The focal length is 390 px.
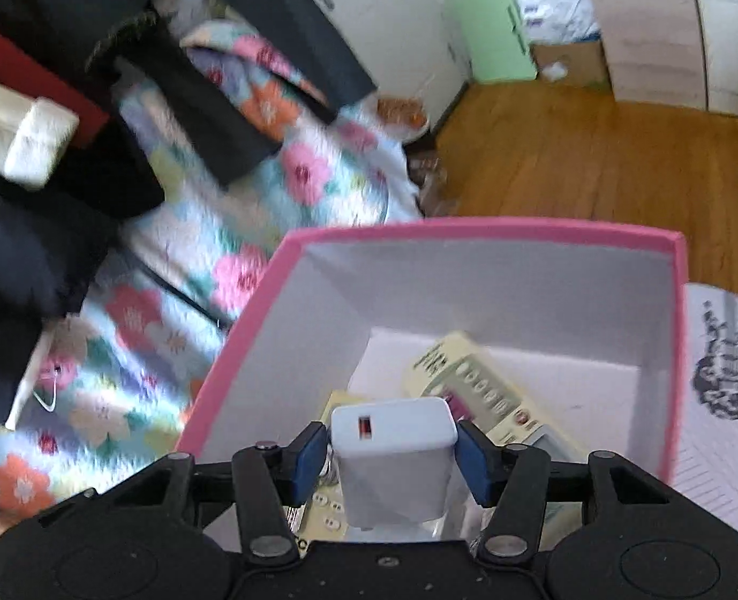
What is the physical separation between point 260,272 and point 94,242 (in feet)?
1.340

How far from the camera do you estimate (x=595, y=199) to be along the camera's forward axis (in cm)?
118.7

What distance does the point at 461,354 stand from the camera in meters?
0.225

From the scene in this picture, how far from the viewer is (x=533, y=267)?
171 mm

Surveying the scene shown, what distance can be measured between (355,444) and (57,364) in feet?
2.583

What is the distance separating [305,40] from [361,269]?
719 millimetres

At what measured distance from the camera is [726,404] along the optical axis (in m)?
0.143

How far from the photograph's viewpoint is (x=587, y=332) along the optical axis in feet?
0.611

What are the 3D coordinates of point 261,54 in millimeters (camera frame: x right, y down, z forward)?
(-253, -578, 783)

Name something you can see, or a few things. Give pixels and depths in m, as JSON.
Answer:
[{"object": "wooden floor", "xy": [607, 157], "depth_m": 1.268}, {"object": "white USB charger", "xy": [396, 460], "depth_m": 0.116}]

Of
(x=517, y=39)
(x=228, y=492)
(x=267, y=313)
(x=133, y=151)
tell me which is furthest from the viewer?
(x=517, y=39)

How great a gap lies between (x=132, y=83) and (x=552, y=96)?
1812 millimetres

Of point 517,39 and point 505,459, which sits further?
point 517,39

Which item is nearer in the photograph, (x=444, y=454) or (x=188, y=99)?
(x=444, y=454)

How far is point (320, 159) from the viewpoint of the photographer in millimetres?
997

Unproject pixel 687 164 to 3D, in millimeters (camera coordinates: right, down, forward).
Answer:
(1146, -537, 1057)

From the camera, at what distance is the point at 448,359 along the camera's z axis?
0.228m

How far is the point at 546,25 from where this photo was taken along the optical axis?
1.414 metres
